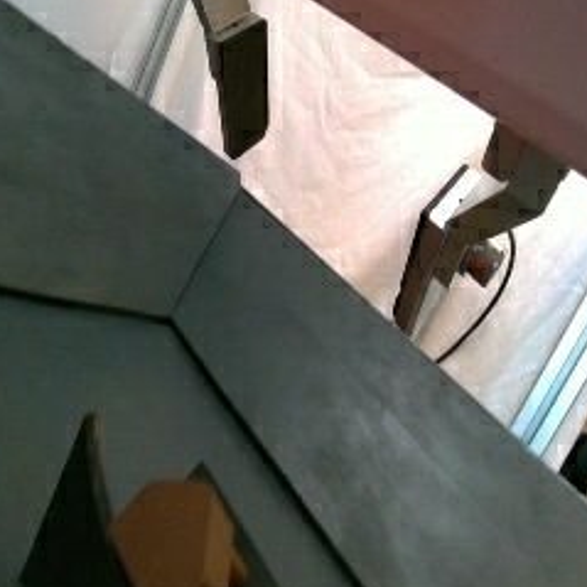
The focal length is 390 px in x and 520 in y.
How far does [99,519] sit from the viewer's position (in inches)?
6.36

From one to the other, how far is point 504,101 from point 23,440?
290 millimetres

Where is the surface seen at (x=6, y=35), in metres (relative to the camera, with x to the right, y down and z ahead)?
(-0.266, -0.179, 0.352)

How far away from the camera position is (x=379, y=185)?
0.636 metres

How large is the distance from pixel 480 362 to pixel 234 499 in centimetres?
35.9

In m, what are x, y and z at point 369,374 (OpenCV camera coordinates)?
(0.086, 0.069, 0.437)

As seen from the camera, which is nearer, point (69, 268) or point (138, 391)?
point (138, 391)

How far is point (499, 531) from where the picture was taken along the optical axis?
0.348m

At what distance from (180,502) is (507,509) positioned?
332 millimetres

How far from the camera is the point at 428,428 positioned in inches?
15.81

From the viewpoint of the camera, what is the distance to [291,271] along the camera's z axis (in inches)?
20.60

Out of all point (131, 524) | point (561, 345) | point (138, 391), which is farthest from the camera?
point (561, 345)

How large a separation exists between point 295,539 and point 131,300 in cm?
26.2

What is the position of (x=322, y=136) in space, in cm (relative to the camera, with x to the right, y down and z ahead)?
(5.5, -21.9, 71.0)

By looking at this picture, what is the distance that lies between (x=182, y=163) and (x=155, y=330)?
18.1cm

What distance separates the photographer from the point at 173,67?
0.879 meters

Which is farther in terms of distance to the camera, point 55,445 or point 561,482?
point 561,482

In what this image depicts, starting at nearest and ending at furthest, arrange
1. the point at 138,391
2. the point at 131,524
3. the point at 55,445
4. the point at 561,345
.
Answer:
the point at 131,524 → the point at 55,445 → the point at 138,391 → the point at 561,345

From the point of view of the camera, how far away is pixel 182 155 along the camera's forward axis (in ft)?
1.727

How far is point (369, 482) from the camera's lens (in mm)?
371

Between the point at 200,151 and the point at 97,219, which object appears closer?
the point at 97,219

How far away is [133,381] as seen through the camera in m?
0.358

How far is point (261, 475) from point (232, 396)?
7.5cm
